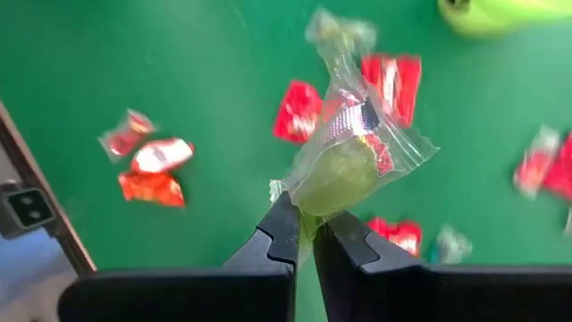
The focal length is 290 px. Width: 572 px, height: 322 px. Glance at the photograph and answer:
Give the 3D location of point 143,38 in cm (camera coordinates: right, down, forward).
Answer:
(-16.7, -14.3, 34.5)

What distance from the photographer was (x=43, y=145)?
0.353 metres

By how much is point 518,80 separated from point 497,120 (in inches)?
2.12

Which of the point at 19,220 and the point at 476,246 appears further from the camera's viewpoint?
the point at 476,246

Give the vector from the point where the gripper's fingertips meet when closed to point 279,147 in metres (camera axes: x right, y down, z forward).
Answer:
(-0.016, -0.032, 0.243)

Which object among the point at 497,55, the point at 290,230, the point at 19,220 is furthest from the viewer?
the point at 497,55

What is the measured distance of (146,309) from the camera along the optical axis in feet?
0.116

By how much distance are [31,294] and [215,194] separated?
0.877 ft

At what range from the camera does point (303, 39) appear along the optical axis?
344 millimetres

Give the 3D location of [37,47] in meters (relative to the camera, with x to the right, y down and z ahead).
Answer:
(-0.295, -0.133, 0.347)

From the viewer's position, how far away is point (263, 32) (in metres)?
0.344

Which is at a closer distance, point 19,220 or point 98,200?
point 19,220

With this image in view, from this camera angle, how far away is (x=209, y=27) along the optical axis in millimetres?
344

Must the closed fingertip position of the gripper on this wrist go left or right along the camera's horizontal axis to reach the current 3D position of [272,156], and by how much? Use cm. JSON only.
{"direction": "left", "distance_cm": 2.4}

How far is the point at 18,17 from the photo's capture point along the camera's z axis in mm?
345

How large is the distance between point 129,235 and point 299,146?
23.9cm

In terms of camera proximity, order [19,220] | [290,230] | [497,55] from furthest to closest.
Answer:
[497,55] > [19,220] > [290,230]

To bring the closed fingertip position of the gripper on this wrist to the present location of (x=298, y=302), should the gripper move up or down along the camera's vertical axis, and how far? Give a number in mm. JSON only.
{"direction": "down", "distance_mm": 163}

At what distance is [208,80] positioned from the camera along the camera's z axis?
348mm

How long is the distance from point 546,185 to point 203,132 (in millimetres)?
423

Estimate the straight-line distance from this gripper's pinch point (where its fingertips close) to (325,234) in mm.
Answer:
28

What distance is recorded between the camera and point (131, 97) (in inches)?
13.76

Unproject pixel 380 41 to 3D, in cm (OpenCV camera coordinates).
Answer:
(11.5, -13.9, 34.4)

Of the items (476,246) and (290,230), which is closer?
(290,230)

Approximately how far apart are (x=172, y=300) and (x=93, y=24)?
41.6 cm

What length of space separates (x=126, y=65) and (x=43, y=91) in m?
0.107

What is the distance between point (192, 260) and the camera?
36.2 centimetres
